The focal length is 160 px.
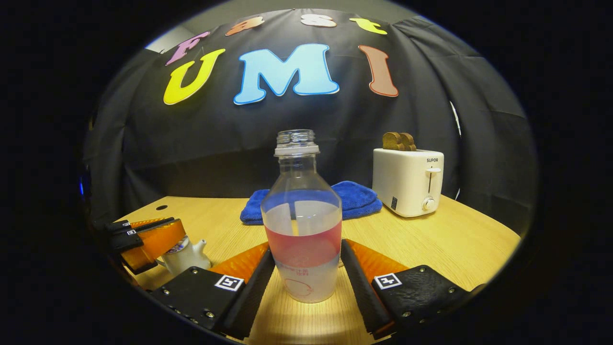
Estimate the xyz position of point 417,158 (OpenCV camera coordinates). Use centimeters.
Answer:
(21.4, -3.9, 23.9)

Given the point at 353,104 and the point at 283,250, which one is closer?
the point at 283,250

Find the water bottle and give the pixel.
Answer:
(302, 225)

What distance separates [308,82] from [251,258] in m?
0.537

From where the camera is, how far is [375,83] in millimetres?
433

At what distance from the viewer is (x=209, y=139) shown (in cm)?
43.4

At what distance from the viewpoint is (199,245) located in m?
0.151

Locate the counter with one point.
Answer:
[455,239]

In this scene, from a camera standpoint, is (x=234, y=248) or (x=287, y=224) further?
(x=234, y=248)

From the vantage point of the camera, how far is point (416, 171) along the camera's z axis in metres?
0.246

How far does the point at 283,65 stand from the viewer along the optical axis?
0.395m

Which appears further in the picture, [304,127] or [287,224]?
[304,127]

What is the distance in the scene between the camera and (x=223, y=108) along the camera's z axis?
411 mm

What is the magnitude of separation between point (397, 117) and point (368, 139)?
175mm

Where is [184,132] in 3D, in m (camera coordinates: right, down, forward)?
(-0.473, -0.193, 0.415)

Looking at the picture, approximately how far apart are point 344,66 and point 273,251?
24.91 inches

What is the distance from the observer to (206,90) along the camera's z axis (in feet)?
1.255

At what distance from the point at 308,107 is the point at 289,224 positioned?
0.445 m

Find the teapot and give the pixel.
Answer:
(187, 256)

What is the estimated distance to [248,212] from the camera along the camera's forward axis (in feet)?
1.056
